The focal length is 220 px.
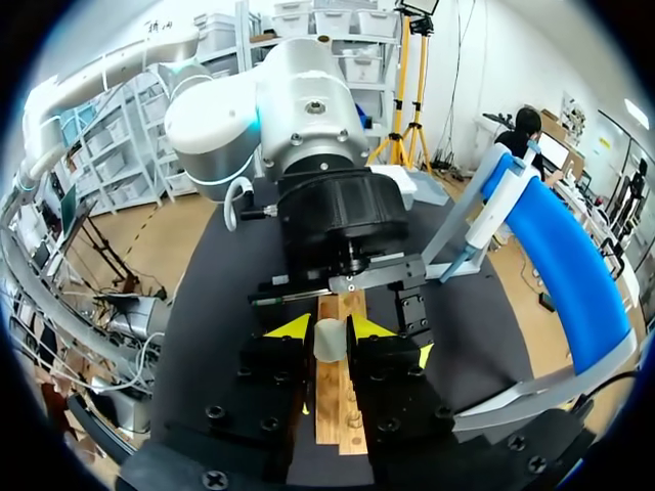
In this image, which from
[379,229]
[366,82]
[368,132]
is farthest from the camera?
[368,132]

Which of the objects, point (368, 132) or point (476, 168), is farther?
point (476, 168)

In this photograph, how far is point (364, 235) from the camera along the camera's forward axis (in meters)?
0.090

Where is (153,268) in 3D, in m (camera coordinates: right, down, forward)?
(-1.490, 0.249, 1.334)

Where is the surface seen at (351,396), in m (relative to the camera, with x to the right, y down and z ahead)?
(0.021, 0.168, 0.184)

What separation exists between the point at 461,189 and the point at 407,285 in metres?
2.356

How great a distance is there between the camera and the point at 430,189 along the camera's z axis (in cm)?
57.1

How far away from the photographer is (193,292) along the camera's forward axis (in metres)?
0.366

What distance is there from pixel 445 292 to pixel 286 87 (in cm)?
40.1

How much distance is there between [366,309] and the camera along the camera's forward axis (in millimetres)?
346

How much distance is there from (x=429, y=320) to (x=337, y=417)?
0.216 meters

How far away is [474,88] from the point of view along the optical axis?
1620 millimetres

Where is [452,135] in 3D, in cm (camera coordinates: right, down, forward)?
(146.2, -124.4, 209.1)

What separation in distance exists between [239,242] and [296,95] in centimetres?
38.2

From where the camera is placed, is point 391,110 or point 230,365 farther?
point 391,110

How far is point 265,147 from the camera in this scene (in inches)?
6.17

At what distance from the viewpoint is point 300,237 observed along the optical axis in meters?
0.091

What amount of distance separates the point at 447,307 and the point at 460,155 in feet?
8.862

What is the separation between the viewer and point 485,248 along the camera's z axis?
0.327 meters

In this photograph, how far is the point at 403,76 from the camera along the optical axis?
1.181m

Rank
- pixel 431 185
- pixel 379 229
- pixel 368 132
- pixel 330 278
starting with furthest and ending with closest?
pixel 368 132 → pixel 431 185 → pixel 330 278 → pixel 379 229

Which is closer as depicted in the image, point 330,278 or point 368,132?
point 330,278

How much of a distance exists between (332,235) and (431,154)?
2.703 m
